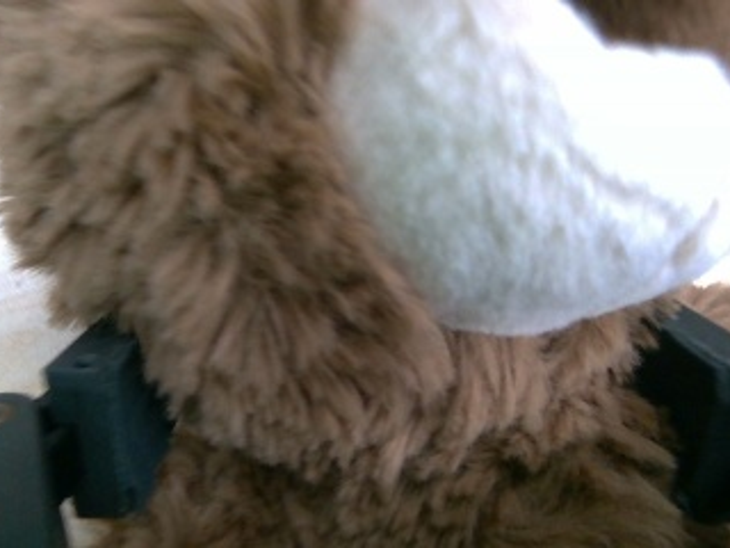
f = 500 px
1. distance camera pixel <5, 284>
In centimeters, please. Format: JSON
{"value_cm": 13.9}
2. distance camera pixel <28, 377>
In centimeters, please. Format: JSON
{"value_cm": 13.5}
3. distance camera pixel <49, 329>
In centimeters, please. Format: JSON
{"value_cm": 14.1}
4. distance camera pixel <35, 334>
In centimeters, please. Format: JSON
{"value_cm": 13.9}
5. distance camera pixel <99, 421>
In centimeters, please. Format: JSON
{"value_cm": 6.6}
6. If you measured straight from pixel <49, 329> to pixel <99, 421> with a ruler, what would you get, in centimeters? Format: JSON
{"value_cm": 9.4}
